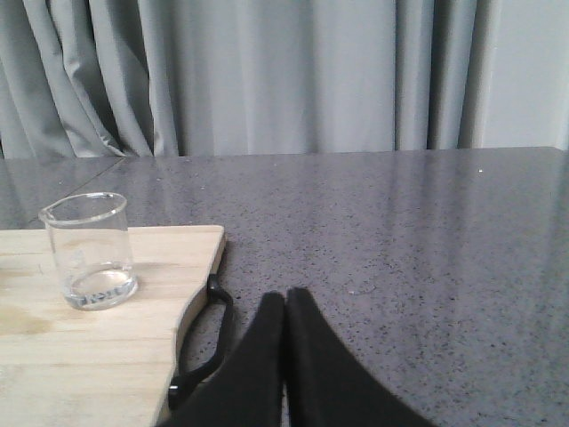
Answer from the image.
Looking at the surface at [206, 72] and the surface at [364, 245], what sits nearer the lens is the surface at [364, 245].
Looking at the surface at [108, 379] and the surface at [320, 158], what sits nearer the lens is the surface at [108, 379].
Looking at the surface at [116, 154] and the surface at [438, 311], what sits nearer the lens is the surface at [438, 311].
